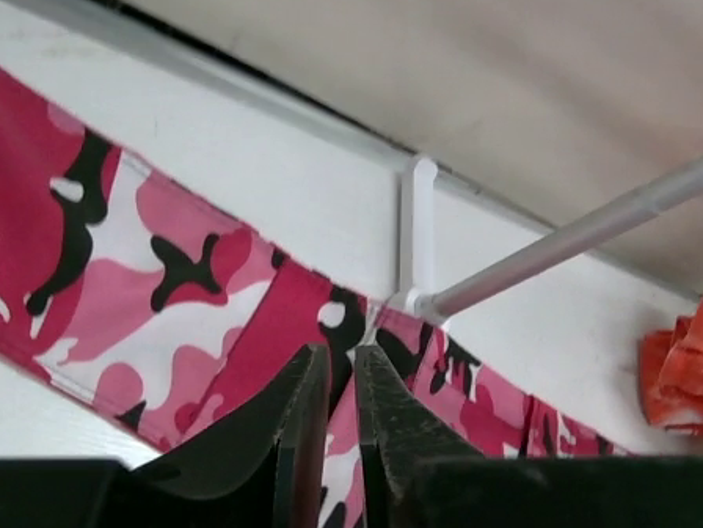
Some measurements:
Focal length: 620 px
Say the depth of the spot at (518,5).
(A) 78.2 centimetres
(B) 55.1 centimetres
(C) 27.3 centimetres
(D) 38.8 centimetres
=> B
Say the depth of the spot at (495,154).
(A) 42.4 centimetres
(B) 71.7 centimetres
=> B
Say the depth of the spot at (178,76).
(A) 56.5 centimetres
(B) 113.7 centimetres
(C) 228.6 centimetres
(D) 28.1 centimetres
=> A
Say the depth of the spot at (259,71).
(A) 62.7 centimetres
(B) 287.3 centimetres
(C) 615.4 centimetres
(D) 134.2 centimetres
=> A
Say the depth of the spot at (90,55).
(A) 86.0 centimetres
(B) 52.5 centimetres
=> B
